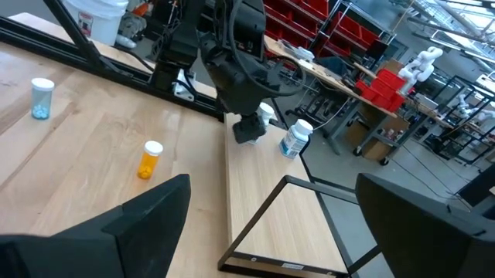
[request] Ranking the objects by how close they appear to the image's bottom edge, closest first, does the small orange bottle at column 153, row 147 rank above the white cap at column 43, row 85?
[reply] yes
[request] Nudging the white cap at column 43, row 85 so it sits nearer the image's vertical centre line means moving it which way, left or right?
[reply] right
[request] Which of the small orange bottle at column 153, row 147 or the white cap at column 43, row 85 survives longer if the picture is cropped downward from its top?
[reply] the small orange bottle
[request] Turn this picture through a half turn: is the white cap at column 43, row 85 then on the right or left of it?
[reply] right
